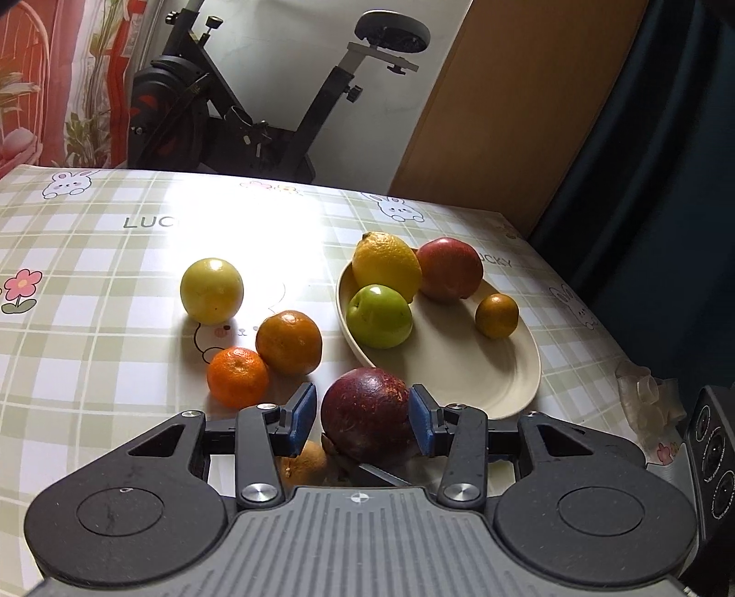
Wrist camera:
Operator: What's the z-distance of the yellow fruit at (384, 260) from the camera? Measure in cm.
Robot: 26.2 centimeters
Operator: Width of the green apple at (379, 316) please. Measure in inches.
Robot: 1.9 inches
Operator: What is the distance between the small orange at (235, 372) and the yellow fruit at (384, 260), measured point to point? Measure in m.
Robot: 0.141 meters
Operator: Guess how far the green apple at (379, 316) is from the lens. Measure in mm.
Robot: 236 millimeters
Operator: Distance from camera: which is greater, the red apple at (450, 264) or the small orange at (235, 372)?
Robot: The red apple
